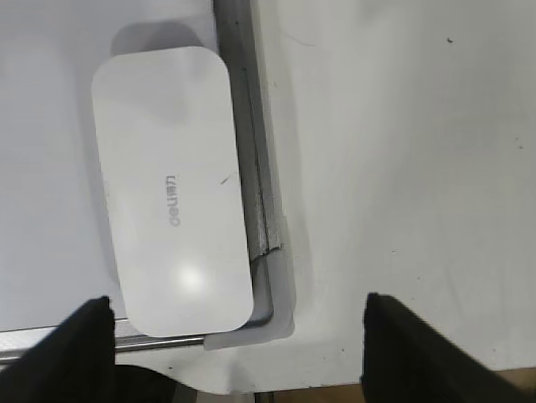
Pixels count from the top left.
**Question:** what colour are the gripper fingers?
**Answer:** black

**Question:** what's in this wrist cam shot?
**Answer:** A rounded rectangular deli-branded object lies at the metal-framed corner of a board on a pale, slightly marked surface, with dark gripper fingers at the bottom edge.

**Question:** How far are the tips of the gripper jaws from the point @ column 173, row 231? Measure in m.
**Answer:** 0.111 m

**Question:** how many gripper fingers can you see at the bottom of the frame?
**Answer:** Two gripper fingers are visible.

